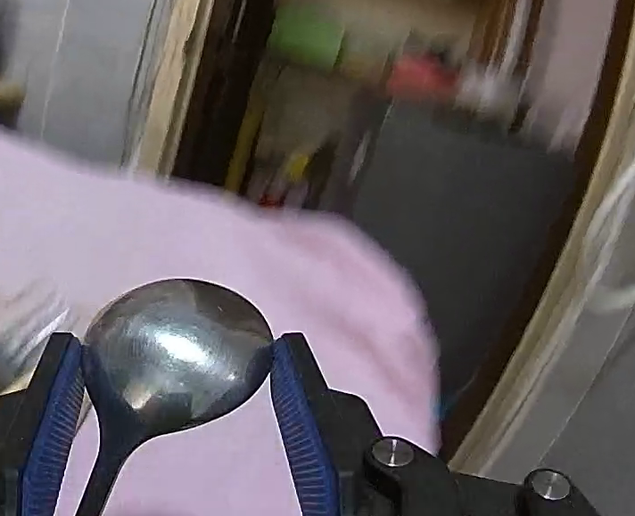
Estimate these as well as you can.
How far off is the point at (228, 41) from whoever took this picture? 56.4 inches
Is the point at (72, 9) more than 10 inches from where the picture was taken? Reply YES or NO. YES
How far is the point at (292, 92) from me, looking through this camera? 80.4 inches
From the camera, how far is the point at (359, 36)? 76.7 inches
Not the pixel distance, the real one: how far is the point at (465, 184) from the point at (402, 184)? 5.6 inches
